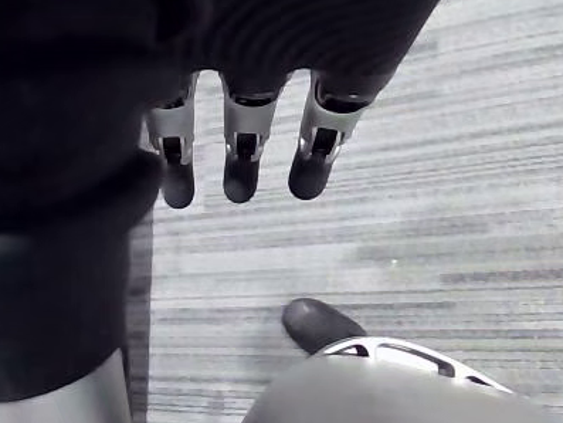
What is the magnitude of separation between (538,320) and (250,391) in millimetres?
355

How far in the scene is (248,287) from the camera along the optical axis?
0.60 metres

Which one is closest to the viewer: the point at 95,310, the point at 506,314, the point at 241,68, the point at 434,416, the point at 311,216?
the point at 95,310

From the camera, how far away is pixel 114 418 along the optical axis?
7.2 centimetres

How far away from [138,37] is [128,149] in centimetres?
1.5

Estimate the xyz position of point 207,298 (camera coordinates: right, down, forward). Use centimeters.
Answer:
(-10.7, 12.8, 60.8)

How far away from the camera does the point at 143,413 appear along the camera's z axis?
590 mm

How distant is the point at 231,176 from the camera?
17.9 cm

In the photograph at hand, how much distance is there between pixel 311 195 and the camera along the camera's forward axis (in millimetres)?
188

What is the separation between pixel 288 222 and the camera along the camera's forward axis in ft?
1.99

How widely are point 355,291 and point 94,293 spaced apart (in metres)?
0.53

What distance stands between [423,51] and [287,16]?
59.1 centimetres

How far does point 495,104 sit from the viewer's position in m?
0.58

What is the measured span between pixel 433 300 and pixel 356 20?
1.685 ft

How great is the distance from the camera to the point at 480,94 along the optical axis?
58.6 centimetres

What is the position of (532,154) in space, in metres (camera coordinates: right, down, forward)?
(0.292, -0.064, 0.559)

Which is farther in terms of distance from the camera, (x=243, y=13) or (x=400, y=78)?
(x=400, y=78)

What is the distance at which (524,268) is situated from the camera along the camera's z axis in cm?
53.5

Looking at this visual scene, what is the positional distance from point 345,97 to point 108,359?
88mm

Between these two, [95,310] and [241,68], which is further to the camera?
[241,68]

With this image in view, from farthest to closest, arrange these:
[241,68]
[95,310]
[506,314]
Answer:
[506,314] → [241,68] → [95,310]

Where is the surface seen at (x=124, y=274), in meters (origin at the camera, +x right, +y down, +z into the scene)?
(-0.027, 0.011, 0.070)

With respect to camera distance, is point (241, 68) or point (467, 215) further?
point (467, 215)
